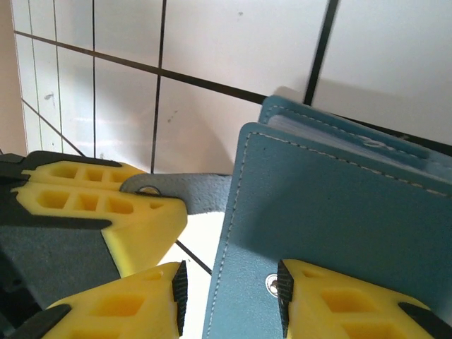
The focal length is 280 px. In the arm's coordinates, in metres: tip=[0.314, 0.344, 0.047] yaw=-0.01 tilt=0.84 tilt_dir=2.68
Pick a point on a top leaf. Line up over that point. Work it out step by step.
Top leaf: at (332, 205)
Where the gripper would land: (249, 266)
Gap right in the picture: about 0.028 m
Gap up in the picture: about 0.026 m
Picture right, in the arm's axes = (cos(yaw), sin(yaw)) = (cos(-0.01), sin(-0.01)) = (1.000, -0.010)
Picture up, in the arm's axes = (-sin(yaw), cos(yaw)) = (0.010, 1.000)
Move = gap right * picture right + gap up * picture up = 0.028 * (1.000, -0.010) + 0.026 * (0.010, 1.000) = (0.028, 0.026) m
New position = tip + move = (0.314, 0.344) + (0.028, 0.026) = (0.342, 0.370) m
Length of the move = sqrt(0.028^2 + 0.026^2) = 0.038 m
Lined up before the move (within 0.02 m)? 0.038 >= 0.02, so no
